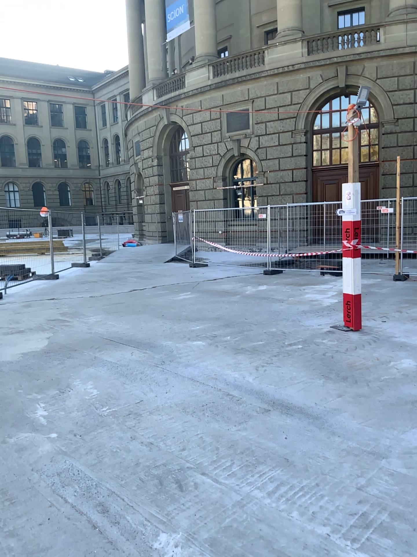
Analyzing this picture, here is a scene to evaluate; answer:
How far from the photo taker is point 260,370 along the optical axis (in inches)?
188

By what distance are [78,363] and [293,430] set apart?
2.55 metres

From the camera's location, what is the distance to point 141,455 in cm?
313

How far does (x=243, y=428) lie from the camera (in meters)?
3.49

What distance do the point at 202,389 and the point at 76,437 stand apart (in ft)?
4.24

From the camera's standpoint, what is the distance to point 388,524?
2391 millimetres

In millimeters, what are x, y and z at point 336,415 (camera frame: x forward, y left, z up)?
(3680, -1029, -1139)

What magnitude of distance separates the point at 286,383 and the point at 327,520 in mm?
2003

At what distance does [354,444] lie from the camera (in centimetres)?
322

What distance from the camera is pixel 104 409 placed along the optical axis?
388 cm

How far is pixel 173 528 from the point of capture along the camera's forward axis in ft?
7.79

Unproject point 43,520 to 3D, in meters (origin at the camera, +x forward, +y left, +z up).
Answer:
(2.46, 0.88, -1.32)

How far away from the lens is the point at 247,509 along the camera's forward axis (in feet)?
8.29

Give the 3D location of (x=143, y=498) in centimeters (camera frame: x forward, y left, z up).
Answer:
(264, 37, -129)

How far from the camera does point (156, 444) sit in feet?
10.7
